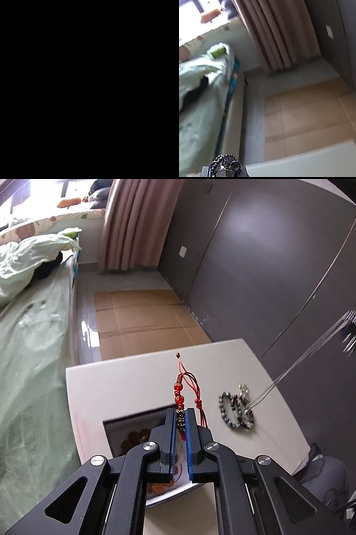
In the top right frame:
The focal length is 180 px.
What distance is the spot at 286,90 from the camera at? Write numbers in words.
one hundred forty-seven centimetres

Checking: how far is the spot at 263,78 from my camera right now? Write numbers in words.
one hundred seventy-nine centimetres

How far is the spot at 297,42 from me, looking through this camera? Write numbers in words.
one hundred sixty-three centimetres

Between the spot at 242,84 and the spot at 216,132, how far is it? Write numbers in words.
eighty-five centimetres

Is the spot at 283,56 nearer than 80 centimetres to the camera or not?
no

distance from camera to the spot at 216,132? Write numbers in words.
seventy centimetres

